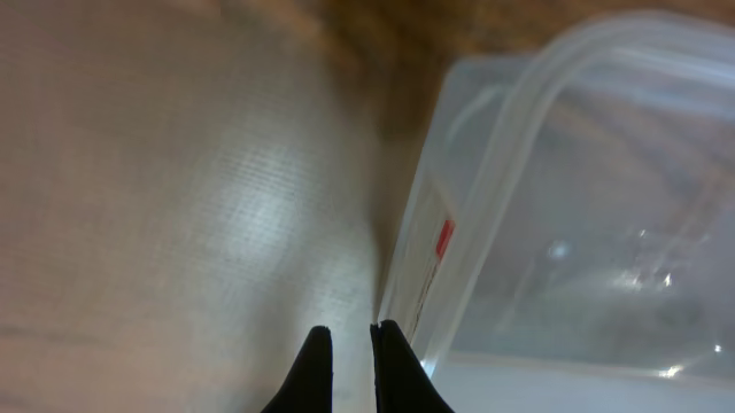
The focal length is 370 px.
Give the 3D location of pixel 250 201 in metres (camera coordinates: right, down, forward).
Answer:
(-0.057, -0.003, 0.177)

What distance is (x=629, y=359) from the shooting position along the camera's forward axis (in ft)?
0.792

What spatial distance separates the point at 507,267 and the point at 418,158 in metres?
0.081

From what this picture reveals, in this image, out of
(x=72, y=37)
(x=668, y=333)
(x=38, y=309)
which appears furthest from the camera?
(x=668, y=333)

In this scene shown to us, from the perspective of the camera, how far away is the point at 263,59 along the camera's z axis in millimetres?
152

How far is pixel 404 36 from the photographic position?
0.502 feet

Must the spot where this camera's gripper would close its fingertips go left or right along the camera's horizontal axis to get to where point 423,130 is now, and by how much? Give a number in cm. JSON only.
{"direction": "right", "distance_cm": 2.5}

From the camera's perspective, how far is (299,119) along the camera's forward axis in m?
0.163

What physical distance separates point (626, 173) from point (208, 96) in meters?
0.200

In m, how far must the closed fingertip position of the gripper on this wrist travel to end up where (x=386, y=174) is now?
0.096

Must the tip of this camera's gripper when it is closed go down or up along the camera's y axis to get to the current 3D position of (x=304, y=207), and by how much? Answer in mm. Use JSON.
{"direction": "up", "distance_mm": 34}

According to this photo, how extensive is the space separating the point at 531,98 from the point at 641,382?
0.722 feet

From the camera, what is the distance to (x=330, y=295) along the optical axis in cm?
20.2

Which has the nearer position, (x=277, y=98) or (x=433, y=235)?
(x=277, y=98)

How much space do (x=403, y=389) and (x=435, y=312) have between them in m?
0.155

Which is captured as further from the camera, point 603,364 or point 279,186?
point 603,364

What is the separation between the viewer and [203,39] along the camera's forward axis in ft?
0.484

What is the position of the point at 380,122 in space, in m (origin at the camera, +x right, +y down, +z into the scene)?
(0.005, -0.038, 0.167)

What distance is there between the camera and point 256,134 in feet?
0.539

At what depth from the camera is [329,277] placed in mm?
197

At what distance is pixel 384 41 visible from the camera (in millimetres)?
153

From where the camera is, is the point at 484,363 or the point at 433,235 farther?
the point at 484,363

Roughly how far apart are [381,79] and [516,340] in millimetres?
171

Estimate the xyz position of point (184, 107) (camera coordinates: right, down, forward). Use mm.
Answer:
(-79, -42, 157)

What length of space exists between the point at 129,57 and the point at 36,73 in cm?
3.7

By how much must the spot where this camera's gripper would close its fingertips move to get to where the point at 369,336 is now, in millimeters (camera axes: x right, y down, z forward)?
(0, 42, 121)

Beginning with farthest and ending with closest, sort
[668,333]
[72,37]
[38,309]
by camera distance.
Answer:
1. [668,333]
2. [38,309]
3. [72,37]
